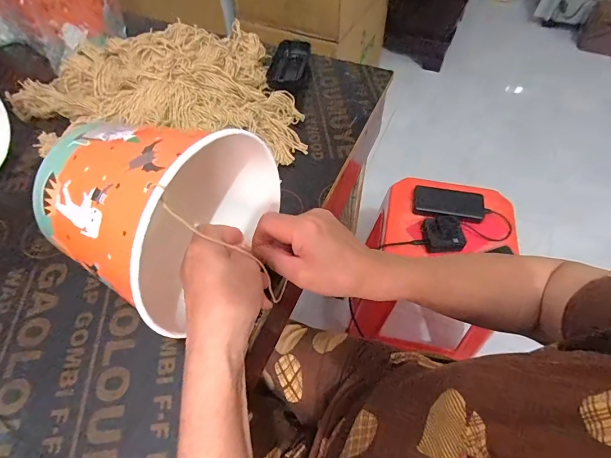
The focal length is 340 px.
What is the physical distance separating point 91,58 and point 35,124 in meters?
0.126

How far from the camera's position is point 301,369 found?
21.87 inches

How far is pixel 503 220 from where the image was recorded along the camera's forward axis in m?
0.782

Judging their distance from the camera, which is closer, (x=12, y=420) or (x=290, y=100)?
(x=12, y=420)

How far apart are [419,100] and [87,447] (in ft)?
6.873

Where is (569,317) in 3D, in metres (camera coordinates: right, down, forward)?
(0.216, 0.072, 0.276)

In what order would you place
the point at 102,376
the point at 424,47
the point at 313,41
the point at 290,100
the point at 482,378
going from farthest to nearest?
the point at 424,47 > the point at 313,41 > the point at 290,100 > the point at 102,376 > the point at 482,378

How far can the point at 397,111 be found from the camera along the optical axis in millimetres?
1942

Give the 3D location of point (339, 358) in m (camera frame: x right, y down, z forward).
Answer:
(0.053, 0.200, 0.524)

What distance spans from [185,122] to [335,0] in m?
1.141

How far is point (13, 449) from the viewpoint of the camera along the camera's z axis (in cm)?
26.8

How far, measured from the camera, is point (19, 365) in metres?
0.303

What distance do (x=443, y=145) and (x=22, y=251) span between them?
2165mm

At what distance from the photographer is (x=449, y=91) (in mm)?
2042

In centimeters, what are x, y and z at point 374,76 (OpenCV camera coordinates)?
(10.7, -23.8, 53.1)

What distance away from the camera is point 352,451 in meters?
0.338

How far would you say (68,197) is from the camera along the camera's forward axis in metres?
0.243

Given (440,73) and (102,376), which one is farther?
(440,73)

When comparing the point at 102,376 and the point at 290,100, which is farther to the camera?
the point at 290,100

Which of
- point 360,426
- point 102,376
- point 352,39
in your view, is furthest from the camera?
point 352,39

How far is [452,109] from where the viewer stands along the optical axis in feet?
6.845

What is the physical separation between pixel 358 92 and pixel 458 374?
0.402 m

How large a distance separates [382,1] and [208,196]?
160.3cm
